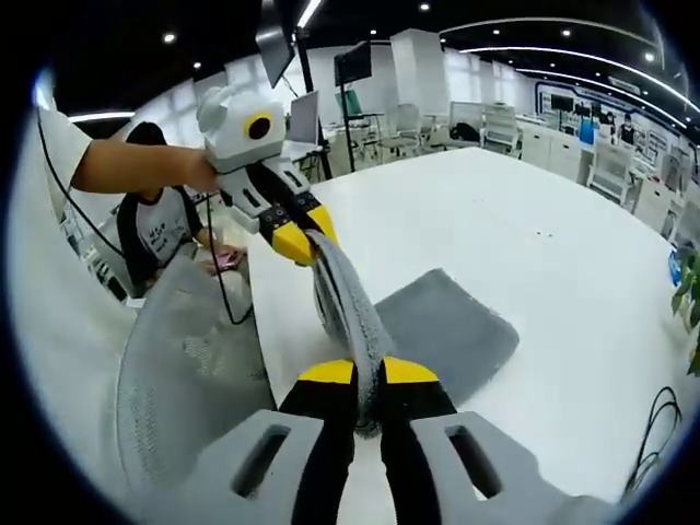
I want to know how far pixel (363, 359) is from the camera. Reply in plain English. The depth is 4.1in.
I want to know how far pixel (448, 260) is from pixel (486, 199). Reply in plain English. Straight line: 12.2in.
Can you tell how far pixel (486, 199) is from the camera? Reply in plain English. 22.8in or so.
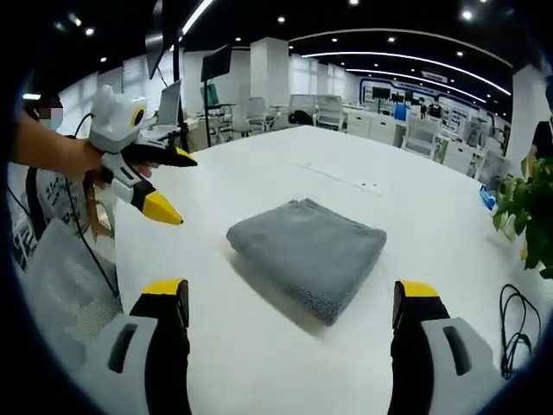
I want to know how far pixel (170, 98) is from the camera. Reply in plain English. The depth is 26.9in.
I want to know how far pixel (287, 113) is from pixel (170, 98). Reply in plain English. Straight line: 97.0in.
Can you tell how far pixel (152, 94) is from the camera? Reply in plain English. 108.9in or so.
